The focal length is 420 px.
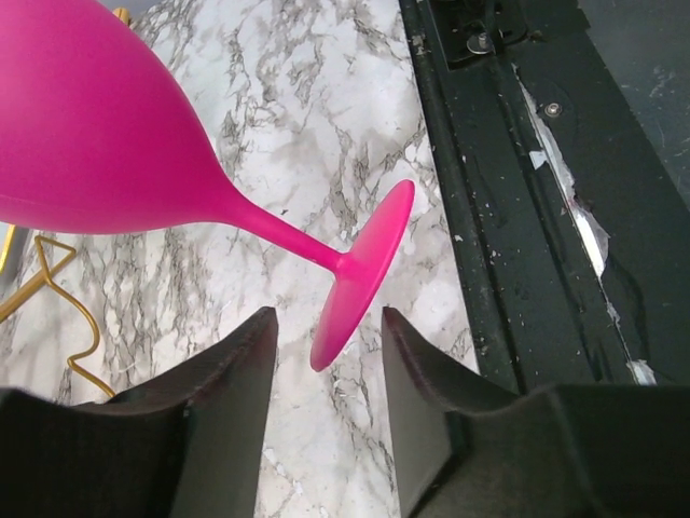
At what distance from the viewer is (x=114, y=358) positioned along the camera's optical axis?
392 mm

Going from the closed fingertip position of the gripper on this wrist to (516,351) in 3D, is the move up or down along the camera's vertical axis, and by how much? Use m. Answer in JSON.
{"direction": "down", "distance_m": 0.037}

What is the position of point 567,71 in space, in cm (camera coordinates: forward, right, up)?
(33.3, 17.5, 15.3)

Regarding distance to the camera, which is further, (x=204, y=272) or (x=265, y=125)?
(x=265, y=125)

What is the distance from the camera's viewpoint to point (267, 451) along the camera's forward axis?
0.994ft

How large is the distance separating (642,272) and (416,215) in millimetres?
155

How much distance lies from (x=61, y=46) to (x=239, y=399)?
10.2 cm

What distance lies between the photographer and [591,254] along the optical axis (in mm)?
274

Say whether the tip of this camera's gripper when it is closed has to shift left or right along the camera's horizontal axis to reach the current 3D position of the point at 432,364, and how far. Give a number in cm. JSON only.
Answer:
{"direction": "right", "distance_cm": 2.5}

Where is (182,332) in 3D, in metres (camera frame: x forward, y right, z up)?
(0.374, -0.147, -0.061)

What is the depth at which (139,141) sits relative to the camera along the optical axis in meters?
0.122

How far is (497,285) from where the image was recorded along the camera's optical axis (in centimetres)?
29.2

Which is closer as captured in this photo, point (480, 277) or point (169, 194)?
point (169, 194)

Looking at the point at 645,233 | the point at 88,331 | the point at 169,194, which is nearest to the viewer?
the point at 169,194

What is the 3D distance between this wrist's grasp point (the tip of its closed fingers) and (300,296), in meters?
0.198

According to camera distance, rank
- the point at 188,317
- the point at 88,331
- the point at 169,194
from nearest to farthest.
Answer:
the point at 169,194 → the point at 188,317 → the point at 88,331

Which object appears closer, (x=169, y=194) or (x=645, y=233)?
(x=169, y=194)

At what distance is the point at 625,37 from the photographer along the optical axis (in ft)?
1.074

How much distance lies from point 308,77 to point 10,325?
0.432 m

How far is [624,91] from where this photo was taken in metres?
0.310

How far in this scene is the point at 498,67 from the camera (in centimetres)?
35.9

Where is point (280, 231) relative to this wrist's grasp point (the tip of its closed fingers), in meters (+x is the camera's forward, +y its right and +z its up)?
(0.002, -0.017, 0.031)

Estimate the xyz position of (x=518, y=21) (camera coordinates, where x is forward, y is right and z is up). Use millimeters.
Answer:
(366, 148, 213)

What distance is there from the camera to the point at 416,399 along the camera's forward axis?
80 millimetres

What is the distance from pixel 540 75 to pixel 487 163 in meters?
0.088
